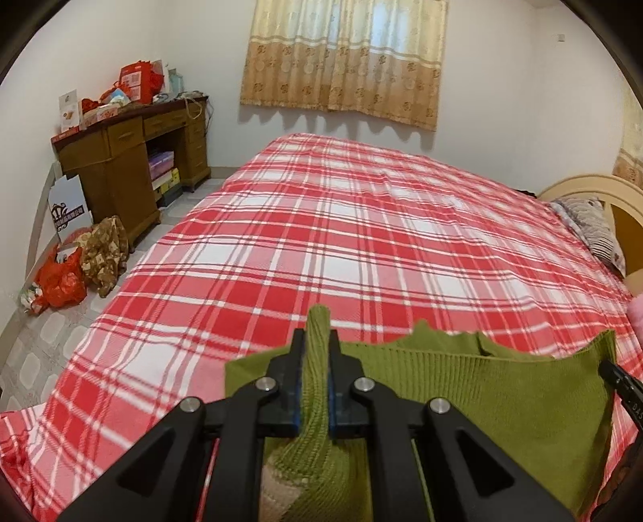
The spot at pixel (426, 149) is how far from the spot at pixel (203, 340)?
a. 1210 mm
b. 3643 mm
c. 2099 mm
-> c
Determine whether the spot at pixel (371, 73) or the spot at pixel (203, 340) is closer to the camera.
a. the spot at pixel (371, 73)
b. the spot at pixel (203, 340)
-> b
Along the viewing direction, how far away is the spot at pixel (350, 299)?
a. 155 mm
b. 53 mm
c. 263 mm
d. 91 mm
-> c
